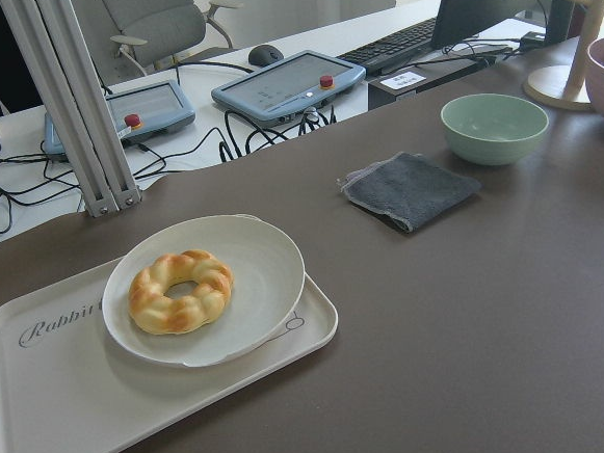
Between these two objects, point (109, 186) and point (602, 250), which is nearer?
point (602, 250)

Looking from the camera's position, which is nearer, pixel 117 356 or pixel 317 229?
pixel 117 356

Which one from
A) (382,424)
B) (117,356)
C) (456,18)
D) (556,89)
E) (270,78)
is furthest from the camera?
(270,78)

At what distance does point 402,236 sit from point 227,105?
0.640 m

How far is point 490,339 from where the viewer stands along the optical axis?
430mm

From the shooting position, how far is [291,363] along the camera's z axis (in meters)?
0.427

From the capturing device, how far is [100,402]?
0.410 m

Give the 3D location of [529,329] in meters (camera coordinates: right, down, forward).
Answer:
(0.206, 0.093, 0.434)

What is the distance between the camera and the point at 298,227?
1.885 feet

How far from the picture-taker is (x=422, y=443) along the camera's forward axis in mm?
363

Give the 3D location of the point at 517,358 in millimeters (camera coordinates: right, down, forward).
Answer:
(185, 114, 413)

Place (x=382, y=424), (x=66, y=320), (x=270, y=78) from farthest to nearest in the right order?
(x=270, y=78) → (x=66, y=320) → (x=382, y=424)

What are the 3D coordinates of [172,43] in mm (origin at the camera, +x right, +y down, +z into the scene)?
(-587, -830, 2203)

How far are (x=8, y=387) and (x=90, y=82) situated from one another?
31.9cm

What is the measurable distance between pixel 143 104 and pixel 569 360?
93.6cm

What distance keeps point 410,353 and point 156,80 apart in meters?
1.025

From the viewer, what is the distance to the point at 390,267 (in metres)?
0.510

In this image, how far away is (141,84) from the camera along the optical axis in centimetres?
120.3

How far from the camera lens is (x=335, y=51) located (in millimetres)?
1281

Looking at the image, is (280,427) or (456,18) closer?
(280,427)

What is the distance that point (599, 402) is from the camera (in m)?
0.376

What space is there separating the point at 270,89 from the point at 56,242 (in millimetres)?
621

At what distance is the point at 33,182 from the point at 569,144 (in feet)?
2.941
